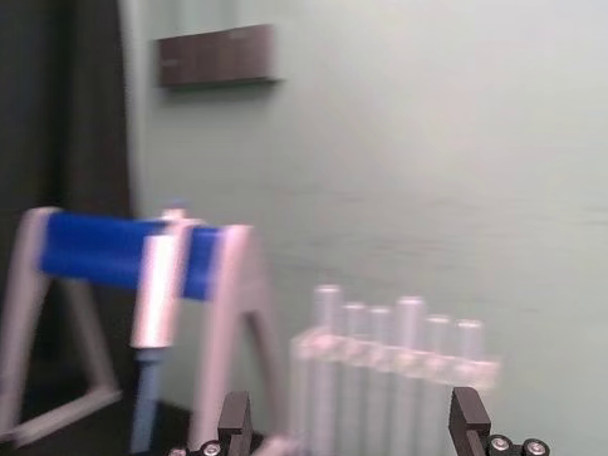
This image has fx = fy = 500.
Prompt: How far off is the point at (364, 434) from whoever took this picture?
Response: Roughly 880 millimetres.

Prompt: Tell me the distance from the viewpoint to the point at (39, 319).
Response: I'd estimate 967 millimetres.

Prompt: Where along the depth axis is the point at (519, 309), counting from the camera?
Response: Approximately 701 millimetres.

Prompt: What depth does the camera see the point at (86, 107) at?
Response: Its depth is about 969 millimetres.

